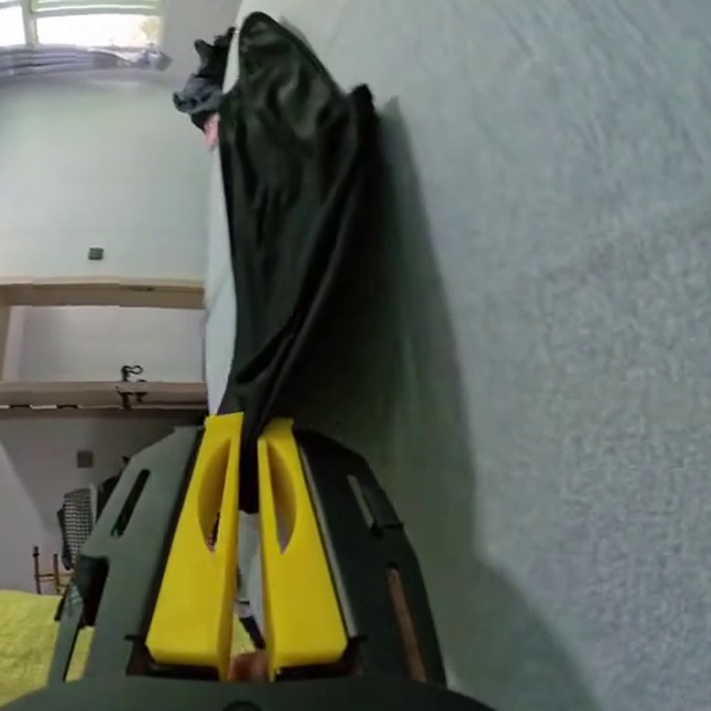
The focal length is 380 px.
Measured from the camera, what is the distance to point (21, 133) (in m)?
2.623

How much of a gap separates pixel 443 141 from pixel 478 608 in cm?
25.5

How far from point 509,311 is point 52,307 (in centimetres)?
374.8

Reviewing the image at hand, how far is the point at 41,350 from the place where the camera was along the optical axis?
254.3 cm

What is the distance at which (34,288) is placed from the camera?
2342 mm

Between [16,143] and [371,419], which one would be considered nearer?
[371,419]

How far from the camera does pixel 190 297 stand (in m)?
3.142

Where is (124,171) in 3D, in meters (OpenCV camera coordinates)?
(-2.072, -1.903, 3.045)

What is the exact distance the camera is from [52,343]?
2609 mm

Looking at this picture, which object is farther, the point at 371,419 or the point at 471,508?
the point at 371,419

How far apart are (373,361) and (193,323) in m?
3.427

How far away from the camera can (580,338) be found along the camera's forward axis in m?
0.144

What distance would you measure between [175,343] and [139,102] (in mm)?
2875

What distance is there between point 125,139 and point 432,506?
14.448ft

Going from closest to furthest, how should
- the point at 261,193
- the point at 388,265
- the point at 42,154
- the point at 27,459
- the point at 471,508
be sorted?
the point at 471,508 → the point at 388,265 → the point at 261,193 → the point at 27,459 → the point at 42,154

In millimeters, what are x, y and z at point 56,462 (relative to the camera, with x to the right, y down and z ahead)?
(-2191, 716, 2117)

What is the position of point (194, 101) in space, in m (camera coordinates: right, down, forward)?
(-1.020, -1.928, 2.337)

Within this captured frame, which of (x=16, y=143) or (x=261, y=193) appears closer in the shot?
(x=261, y=193)

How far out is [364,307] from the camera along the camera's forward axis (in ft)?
0.946

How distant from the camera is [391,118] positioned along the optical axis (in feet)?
0.862

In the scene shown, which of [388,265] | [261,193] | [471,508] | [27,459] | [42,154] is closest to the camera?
[471,508]

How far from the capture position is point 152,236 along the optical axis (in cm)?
301.3

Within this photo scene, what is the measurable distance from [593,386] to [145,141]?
4.381m
